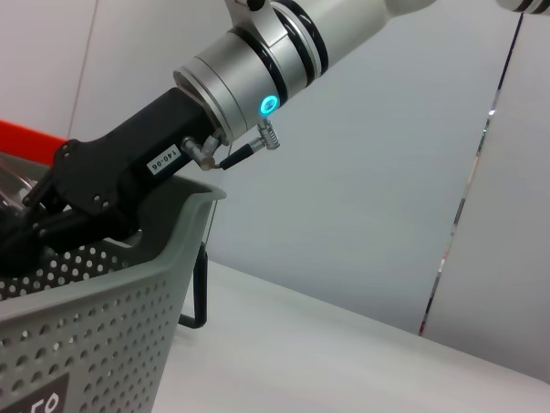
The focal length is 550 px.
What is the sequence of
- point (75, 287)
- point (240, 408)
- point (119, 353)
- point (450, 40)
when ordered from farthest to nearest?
point (450, 40)
point (240, 408)
point (119, 353)
point (75, 287)

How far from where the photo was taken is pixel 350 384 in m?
0.60

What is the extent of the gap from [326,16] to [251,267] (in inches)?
25.45

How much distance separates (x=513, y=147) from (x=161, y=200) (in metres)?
0.64

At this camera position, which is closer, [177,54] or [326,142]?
[177,54]

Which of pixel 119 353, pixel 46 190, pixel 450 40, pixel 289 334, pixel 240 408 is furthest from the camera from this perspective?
pixel 450 40

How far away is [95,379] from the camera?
0.882 feet

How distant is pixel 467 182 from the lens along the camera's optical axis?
0.87m

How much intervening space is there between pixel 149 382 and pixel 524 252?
0.69 metres

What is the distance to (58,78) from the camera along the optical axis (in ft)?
2.33

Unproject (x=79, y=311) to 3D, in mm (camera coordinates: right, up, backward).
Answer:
(-83, -45, -237)

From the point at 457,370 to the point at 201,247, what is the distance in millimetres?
396

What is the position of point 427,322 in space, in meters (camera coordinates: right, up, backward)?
(0.242, -0.185, -0.894)

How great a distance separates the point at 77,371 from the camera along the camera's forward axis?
0.817 ft

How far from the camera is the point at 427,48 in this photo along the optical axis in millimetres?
873

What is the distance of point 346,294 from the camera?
923 millimetres

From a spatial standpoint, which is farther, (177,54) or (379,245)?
(379,245)

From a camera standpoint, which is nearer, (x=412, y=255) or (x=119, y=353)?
(x=119, y=353)

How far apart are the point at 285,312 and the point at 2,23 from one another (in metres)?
0.51

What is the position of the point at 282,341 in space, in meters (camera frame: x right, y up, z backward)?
(0.009, -0.161, -0.664)

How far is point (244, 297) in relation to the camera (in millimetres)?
791

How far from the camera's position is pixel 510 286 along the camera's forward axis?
0.86 metres

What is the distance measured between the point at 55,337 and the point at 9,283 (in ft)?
0.79
